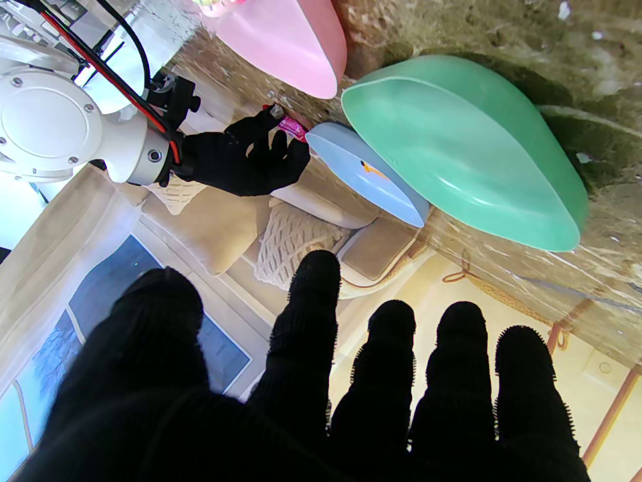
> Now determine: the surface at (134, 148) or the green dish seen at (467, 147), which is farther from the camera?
the surface at (134, 148)
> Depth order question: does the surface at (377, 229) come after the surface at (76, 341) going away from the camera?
no
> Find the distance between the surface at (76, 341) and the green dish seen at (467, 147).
0.957 m
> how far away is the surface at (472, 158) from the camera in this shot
0.208 m
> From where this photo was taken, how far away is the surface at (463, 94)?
0.128 m
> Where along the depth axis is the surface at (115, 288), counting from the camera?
0.888 m
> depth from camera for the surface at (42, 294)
0.904 m
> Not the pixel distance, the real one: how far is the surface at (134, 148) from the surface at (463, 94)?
0.321 m
